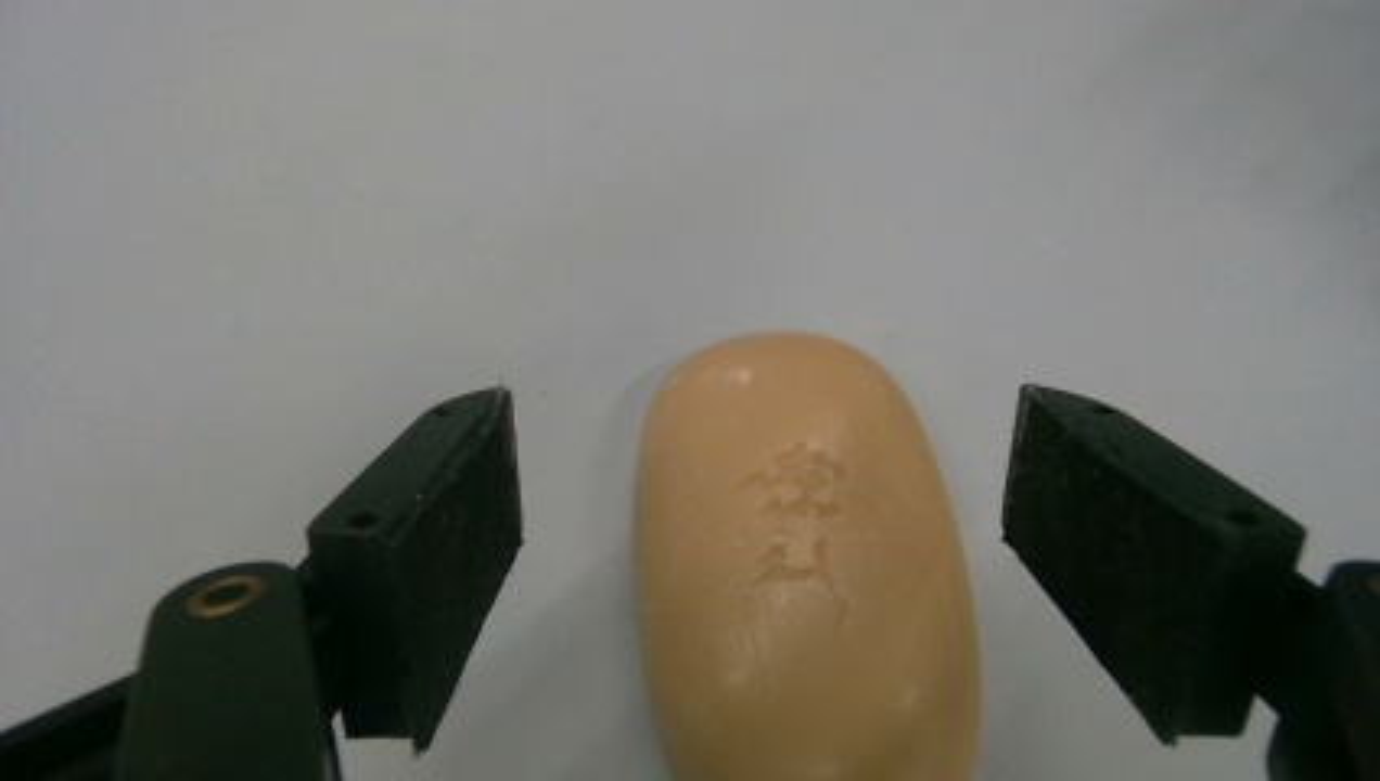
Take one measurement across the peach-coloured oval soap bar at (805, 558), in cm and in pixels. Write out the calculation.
True size: about 5.7 cm
Edges: (636, 558), (961, 558)
Apparent size = 961 - 636 = 325 px
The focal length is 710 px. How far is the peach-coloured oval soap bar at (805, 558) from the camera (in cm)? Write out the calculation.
Distance from the camera = focal length * true size / apparent size = 710 * 5.7 / 325 = 12.5 cm
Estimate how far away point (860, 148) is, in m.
0.198
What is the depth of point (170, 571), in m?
0.142
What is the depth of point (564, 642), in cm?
13.4
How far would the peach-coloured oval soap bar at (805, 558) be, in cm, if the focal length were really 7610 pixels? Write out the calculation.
Distance from the camera = focal length * true size / apparent size = 7610 * 5.7 / 325 = 133.5 cm
